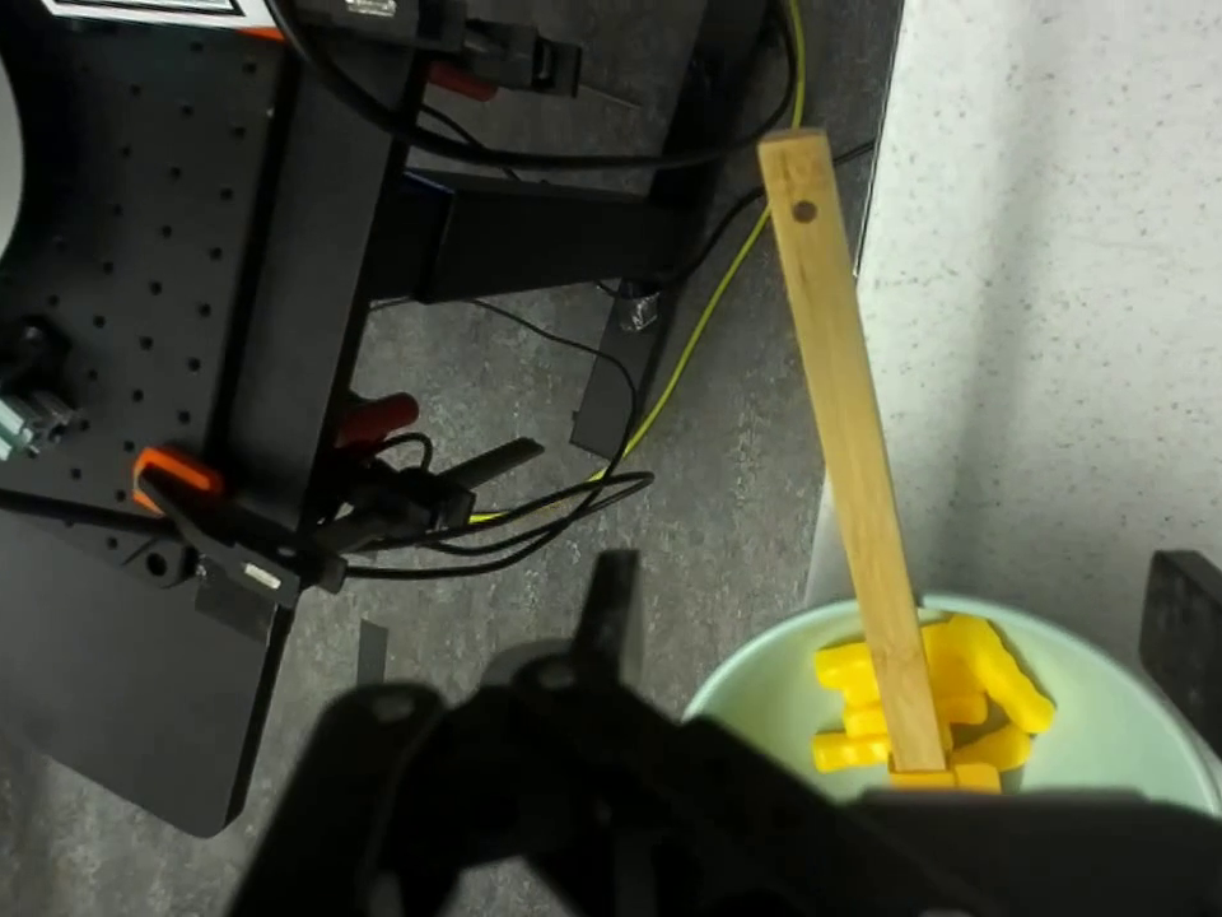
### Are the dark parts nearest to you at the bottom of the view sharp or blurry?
Blurry

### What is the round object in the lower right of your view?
A pale green bowl

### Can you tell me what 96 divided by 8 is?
12

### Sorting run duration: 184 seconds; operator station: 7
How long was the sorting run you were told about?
The sorting run lasted 184 seconds.

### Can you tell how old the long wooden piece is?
No, the photo can't show that.

